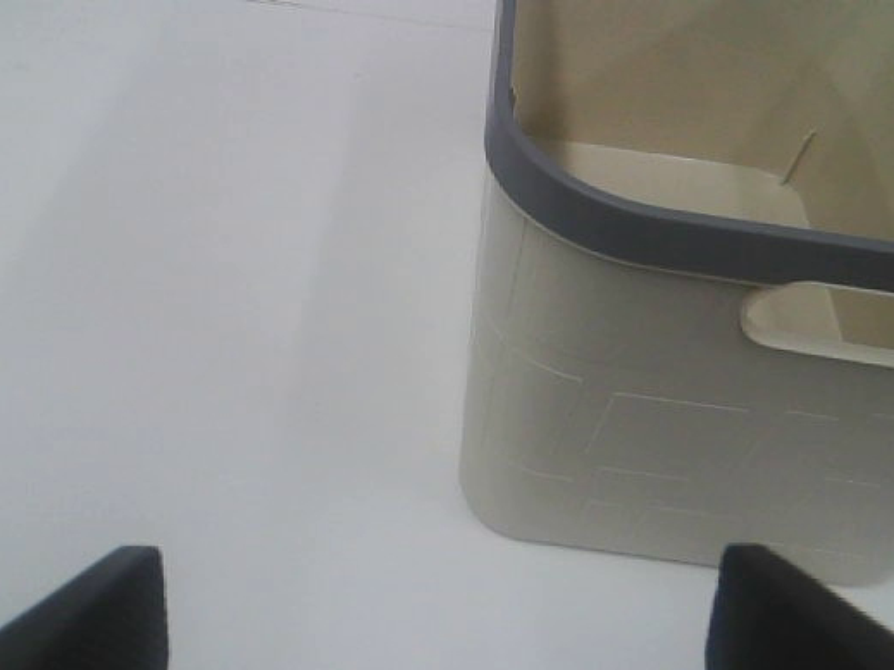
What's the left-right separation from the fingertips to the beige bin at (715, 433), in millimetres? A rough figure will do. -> Something like 100mm right.
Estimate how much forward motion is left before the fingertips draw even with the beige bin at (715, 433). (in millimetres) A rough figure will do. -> 174mm along the approach axis.
